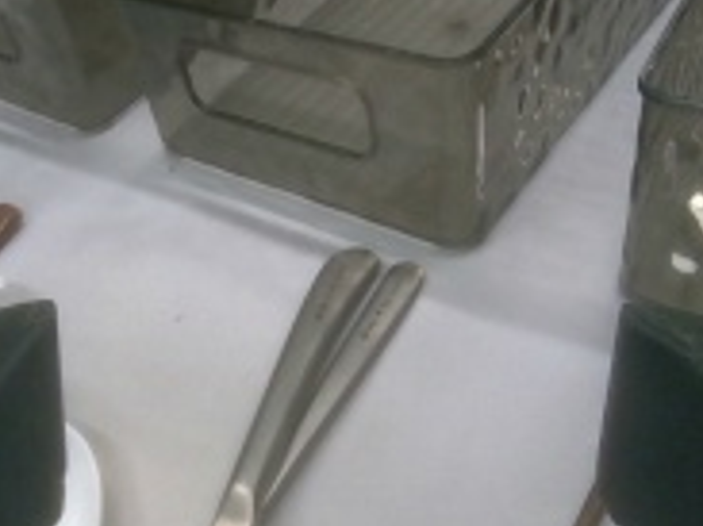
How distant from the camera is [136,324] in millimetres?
288

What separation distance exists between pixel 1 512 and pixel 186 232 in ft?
0.820

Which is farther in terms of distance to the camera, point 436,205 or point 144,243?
point 144,243

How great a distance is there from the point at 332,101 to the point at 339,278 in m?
0.062

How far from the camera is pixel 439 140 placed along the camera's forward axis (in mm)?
262

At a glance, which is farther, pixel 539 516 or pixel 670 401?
pixel 539 516

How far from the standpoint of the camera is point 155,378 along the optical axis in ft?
0.888

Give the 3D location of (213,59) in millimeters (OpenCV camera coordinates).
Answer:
(-50, -72, 295)

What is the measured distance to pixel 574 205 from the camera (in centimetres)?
30.5

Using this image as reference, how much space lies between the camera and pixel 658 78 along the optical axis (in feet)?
0.769

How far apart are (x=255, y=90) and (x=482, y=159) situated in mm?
86

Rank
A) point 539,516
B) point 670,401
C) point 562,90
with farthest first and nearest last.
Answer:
1. point 562,90
2. point 539,516
3. point 670,401

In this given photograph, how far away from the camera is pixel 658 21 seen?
0.379m

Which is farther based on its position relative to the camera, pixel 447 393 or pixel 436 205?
pixel 436 205

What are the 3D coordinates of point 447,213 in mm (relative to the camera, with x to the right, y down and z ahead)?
(31, -16, 283)

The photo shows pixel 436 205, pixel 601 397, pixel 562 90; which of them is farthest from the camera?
pixel 562 90

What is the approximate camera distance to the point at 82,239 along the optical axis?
12.77 inches

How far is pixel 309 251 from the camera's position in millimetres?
304

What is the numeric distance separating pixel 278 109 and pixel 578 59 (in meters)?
0.108

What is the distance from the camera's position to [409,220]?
296 millimetres

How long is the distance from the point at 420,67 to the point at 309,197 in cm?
8.9

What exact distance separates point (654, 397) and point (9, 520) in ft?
0.219

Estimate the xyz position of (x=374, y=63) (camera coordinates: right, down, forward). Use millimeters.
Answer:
(6, -59, 253)
